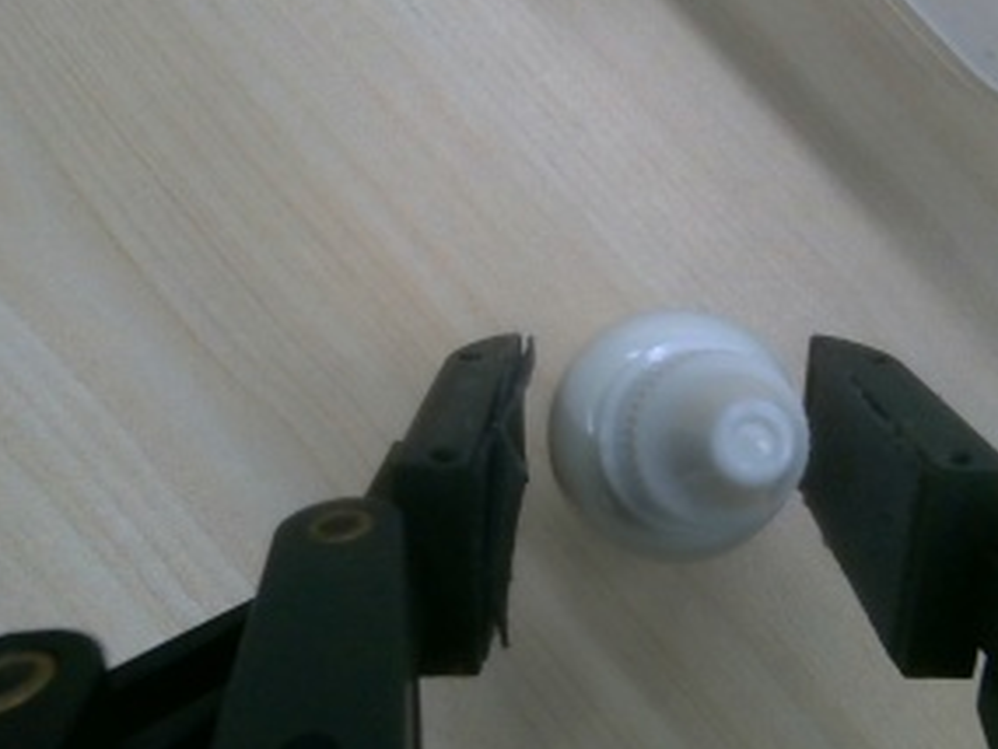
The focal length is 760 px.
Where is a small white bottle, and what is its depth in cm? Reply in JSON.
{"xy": [681, 442], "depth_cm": 7.9}
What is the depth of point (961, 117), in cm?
15.0
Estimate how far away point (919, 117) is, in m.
0.15
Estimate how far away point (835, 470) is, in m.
0.09
